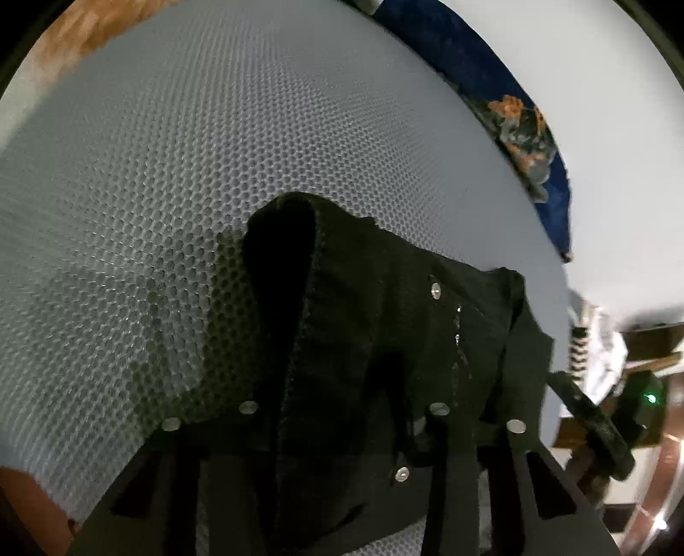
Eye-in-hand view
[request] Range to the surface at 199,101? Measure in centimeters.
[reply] 12.1 centimeters
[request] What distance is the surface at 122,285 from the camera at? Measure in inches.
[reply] 3.8 inches
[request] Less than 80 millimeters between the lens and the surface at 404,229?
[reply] Nope
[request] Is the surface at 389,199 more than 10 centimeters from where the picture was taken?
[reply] Yep
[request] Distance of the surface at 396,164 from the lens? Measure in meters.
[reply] 0.212 meters
